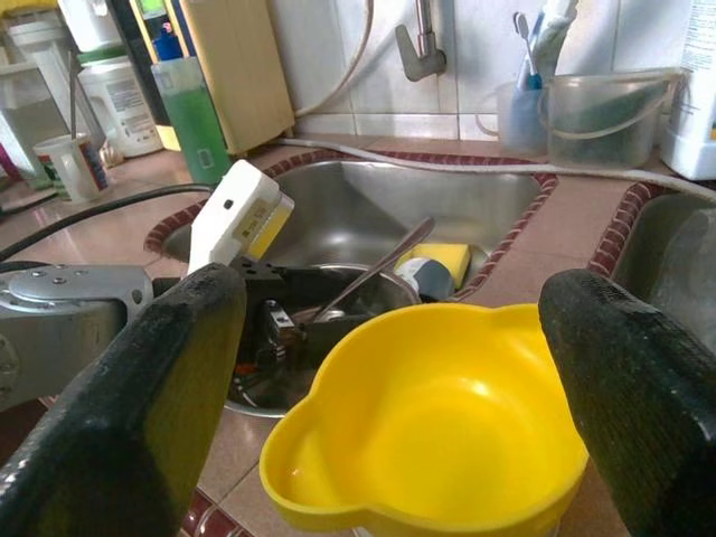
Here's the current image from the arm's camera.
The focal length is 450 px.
Estimate how far from the lens the spot at pixel 167,490 is. A rough figure will do.
Answer: 63 millimeters.
How far off is the spot at pixel 707,270 from whoever took this picture? A rough figure will do.
Answer: 410 millimeters.
How far from the camera would you say the spot at pixel 237,170 is? A rough figure will do.
Answer: 237 millimeters.
